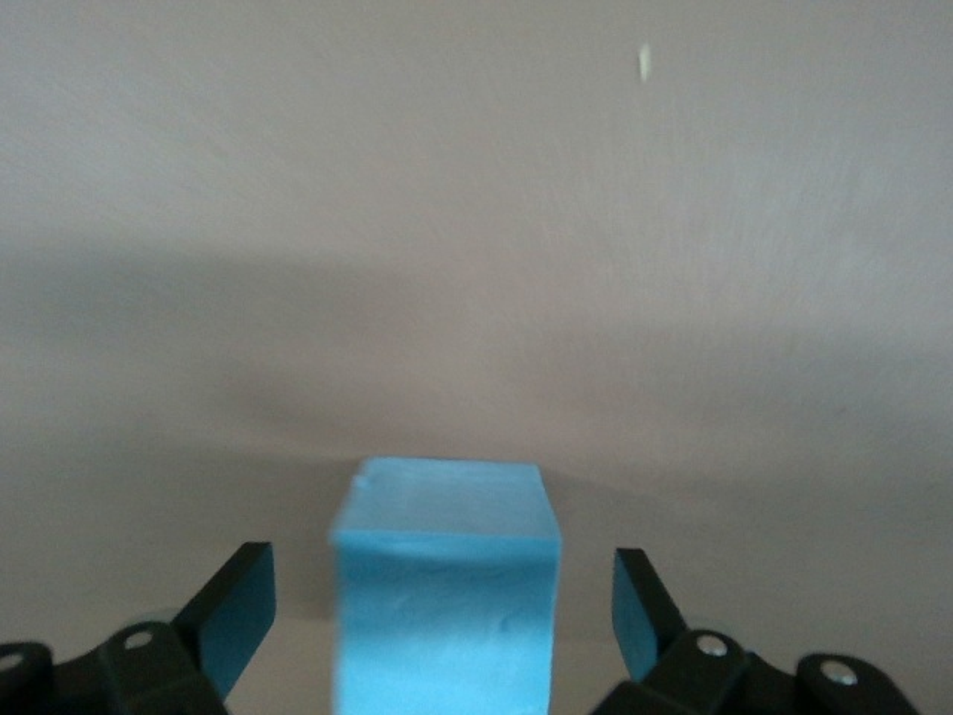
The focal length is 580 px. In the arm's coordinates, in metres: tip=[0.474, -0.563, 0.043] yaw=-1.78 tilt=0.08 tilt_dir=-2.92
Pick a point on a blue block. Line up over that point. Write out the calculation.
Blue block: pixel (448, 544)
Where the gripper would land: (444, 582)
Gap right in the image: about 0.003 m
Gap up in the image: about 0.017 m
Image right, in the arm's axes = (cos(yaw), sin(yaw)) = (cos(-1.78), sin(-1.78)) = (-0.208, -0.978)
Image up, in the arm's axes = (-sin(yaw), cos(yaw)) = (0.978, -0.208)
Move = gap right * image right + gap up * image up = 0.003 * (-0.208, -0.978) + 0.017 * (0.978, -0.208) = (0.016, -0.006) m
Target = tip + move = (0.474, -0.563) + (0.016, -0.006) = (0.490, -0.569) m
Distance to move = sqrt(0.016^2 + (-0.006)^2) = 0.017 m
Already lined up (within 0.02 m)? 0.017 < 0.02, so yes
